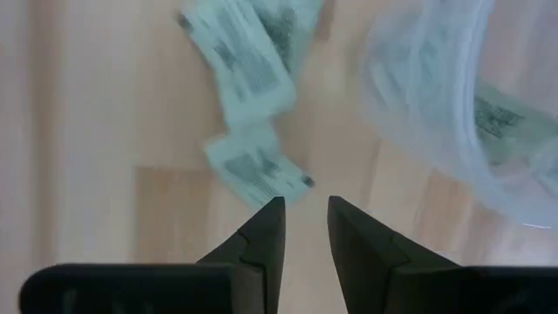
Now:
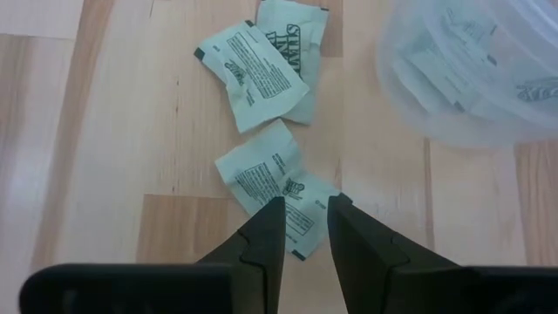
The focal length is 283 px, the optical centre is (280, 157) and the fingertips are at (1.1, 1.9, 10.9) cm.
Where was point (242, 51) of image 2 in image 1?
[233, 32]
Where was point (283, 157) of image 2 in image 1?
[265, 149]
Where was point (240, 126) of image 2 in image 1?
[228, 117]
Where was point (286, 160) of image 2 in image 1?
[267, 150]
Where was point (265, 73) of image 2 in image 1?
[254, 63]
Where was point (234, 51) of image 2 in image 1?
[224, 32]
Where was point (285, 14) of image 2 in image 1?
out of view
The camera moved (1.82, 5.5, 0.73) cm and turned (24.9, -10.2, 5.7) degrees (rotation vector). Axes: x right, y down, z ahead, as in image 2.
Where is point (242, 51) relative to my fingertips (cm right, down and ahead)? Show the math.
Same point in image 1: (233, 32)
Lens distortion: small
With the camera's turn undone = (233, 32) rotated by (-24.9, 10.2, -5.7) degrees = (281, 165)
Parallax in y = 165 − 51 = 114 px
Pixels from centre = 165 − 157 = 8 px
Depth = (focal length × move down − pixels from centre × move ahead) / parallax = (283 × 5.5 − 8 × 0.73) / 114 = (1556.5 − 5.84) / 114 = 1550.66 / 114 = 13.6 cm
Right of the camera = (x − centre x) × depth / focal length = (242 − 280) × 13.6 / 283 = -1.8 cm
Down from the camera = (y − centre y) × depth / focal length = (51 − 157) × 13.6 / 283 = -5.1 cm
From the fingertips = (right, down, depth) − fingertips = (-1.8, -5.1, 13.6) − (1.1, 1.9, 10.9) = (-2.9, -7.0, 2.7) cm
Between the fingers? no
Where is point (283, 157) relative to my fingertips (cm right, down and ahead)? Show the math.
Same point in image 1: (265, 149)
Lens distortion: small
With the camera's turn undone = (265, 149) rotated by (-24.9, 10.2, -5.7) degrees = (323, 278)
Parallax in y = 278 − 157 = 121 px
Pixels from centre = 278 − 157 = 121 px
Depth = (focal length × move down − pixels from centre × move ahead) / parallax = (283 × 5.5 − 121 × 0.73) / 121 = (1556.5 − 88.33) / 121 = 1468.17 / 121 = 12.1 cm
Right of the camera = (x − centre x) × depth / focal length = (283 − 280) × 12.1 / 283 = 0.1 cm
Down from the camera = (y − centre y) × depth / focal length = (157 − 157) × 12.1 / 283 = 0.0 cm
From the fingertips = (right, down, depth) − fingertips = (0.1, 0.0, 12.1) − (1.1, 1.9, 10.9) = (-1.0, -1.9, 1.2) cm
Between the fingers? no
